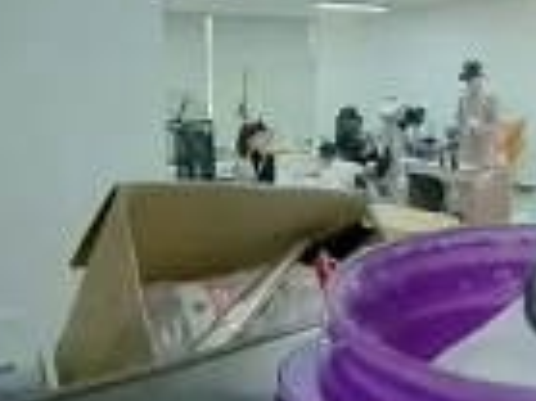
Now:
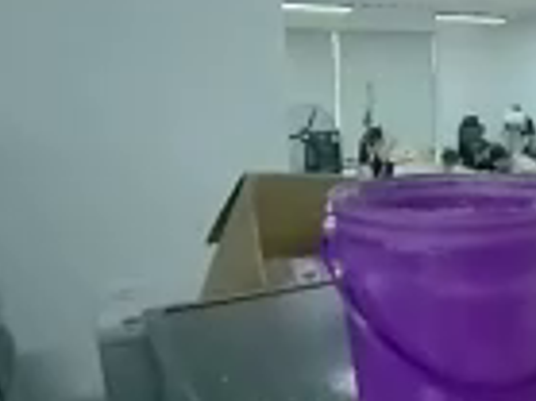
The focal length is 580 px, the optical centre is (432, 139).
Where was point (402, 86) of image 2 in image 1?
[277, 75]
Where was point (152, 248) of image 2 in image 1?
[6, 275]
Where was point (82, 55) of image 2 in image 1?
out of view
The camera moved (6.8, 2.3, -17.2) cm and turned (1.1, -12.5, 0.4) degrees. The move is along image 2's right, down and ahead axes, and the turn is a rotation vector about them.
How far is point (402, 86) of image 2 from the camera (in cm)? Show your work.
Match in image 1: (277, 75)
Lens distortion: small
With the camera's turn undone = (277, 75) rotated by (-1.1, 12.5, -0.4) degrees = (407, 89)
Parallax in x = 407 - 402 = 5 px, too small to triangulate
Depth ≈ 522.2 cm
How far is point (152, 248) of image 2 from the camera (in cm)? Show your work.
Match in image 1: (6, 275)
Lens distortion: too large to triangulate
Depth ≈ 145.3 cm
